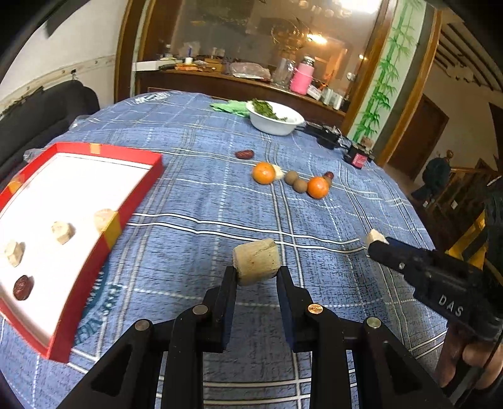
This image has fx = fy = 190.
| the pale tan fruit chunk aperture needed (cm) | 3 |
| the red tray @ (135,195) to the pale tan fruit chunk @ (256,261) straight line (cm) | 15 |
